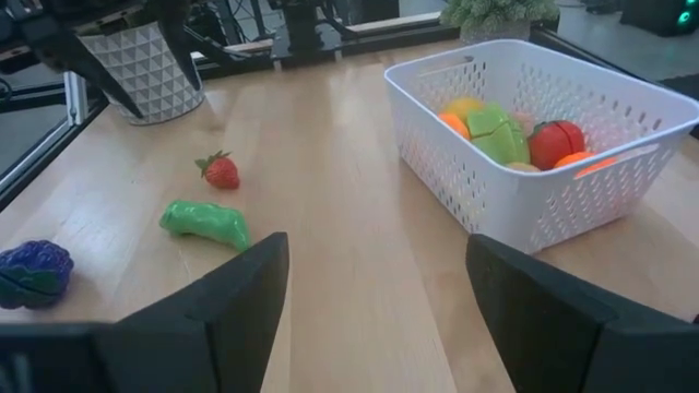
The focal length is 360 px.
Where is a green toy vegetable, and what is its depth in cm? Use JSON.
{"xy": [208, 219], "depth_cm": 29.3}
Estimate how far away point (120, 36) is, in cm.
43.6
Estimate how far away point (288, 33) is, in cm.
61.4
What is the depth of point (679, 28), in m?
2.558
